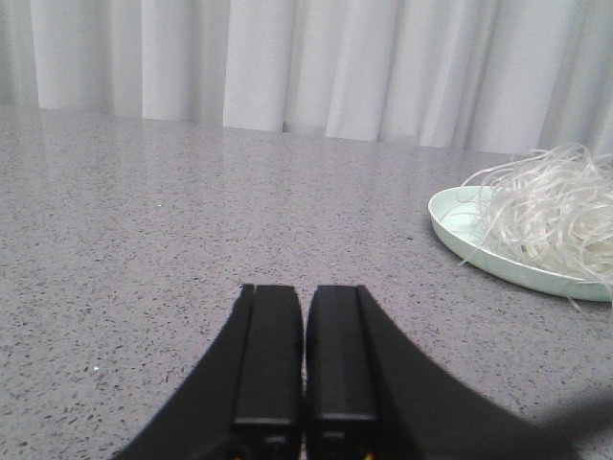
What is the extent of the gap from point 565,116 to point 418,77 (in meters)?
0.240

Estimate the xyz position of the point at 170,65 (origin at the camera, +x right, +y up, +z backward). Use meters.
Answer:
(-0.205, 0.215, -0.710)

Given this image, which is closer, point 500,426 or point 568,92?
point 500,426

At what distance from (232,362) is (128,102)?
2.435 ft

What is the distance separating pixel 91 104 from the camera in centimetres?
74.6

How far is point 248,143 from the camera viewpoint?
64.7 cm

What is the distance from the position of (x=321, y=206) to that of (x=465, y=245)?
5.72 inches

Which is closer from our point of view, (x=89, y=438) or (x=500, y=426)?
(x=500, y=426)

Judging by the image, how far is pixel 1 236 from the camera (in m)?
0.338

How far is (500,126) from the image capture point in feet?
2.376

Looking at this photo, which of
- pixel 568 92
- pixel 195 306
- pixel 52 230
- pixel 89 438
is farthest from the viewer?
pixel 568 92

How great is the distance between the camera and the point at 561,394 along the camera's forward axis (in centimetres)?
23.4

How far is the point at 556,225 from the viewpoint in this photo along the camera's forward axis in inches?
12.48

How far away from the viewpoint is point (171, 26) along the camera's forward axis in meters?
0.688

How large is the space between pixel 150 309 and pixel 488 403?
235mm

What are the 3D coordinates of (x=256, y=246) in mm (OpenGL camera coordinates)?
(-39, -29, -357)

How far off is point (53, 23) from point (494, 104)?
0.661 metres

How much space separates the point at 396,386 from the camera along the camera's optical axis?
0.074 meters

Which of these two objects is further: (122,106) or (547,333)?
(122,106)

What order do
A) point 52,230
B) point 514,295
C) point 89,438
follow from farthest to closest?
point 52,230
point 514,295
point 89,438

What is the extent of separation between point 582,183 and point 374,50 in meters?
0.410

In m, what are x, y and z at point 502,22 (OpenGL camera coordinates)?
(0.282, 0.269, -0.684)

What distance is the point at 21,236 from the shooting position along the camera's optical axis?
34.1cm
